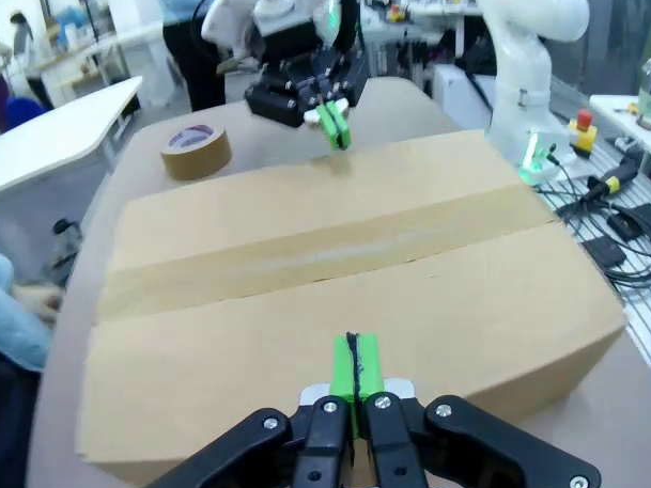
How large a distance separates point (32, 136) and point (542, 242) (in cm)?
139.1

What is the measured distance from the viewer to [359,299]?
0.234 metres

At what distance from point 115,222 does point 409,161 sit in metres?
0.416

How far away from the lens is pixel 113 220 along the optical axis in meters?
0.509

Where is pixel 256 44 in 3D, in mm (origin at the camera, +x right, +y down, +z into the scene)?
(-71, -203, 353)

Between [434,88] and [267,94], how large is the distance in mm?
1990

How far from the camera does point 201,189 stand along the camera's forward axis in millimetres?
344

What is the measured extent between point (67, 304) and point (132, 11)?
350.6 cm

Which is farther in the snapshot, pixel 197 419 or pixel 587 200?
pixel 587 200

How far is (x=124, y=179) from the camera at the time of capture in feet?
1.940

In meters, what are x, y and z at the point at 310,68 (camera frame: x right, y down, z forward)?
(-0.015, -0.169, 0.346)

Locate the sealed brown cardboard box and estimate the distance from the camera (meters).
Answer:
(341, 308), 0.231 meters

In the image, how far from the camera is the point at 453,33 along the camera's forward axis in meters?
2.105

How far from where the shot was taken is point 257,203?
31.6 cm

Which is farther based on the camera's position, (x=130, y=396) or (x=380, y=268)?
(x=380, y=268)

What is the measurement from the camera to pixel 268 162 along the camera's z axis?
565mm

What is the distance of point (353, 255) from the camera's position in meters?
0.261

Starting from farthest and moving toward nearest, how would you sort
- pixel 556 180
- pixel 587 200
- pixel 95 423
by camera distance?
1. pixel 556 180
2. pixel 587 200
3. pixel 95 423
